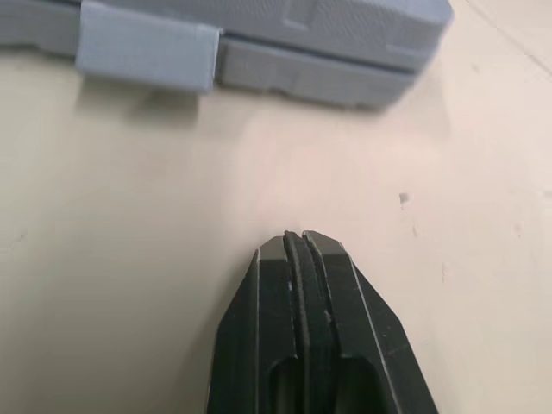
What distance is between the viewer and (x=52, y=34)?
0.095 m

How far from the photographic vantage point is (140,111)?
108 mm

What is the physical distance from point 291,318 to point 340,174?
6.9 centimetres

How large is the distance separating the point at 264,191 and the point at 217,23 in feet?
0.166

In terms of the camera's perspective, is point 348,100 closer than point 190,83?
No

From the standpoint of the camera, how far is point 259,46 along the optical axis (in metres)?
0.104

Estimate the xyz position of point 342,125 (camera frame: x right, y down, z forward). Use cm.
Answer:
(2.5, -3.2, 12.9)

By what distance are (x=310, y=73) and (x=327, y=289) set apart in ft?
0.257

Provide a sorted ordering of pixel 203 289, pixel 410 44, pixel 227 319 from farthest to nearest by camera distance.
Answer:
pixel 410 44, pixel 203 289, pixel 227 319

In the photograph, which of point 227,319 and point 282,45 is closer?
point 227,319

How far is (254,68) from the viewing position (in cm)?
11.0

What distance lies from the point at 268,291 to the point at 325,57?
0.270 feet

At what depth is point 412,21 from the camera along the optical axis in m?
0.106

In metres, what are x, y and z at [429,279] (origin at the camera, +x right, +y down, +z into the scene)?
(0.050, 0.023, 0.111)

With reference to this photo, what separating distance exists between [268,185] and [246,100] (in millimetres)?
34

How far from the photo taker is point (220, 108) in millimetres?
117

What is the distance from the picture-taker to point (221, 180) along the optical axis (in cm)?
10.6

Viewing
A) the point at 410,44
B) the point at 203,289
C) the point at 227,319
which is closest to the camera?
the point at 227,319

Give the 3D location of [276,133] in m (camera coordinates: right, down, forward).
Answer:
(0.000, -0.026, 0.119)

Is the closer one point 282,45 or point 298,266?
point 298,266

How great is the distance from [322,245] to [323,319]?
0.023m

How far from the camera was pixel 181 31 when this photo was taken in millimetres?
94

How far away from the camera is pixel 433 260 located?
0.114m
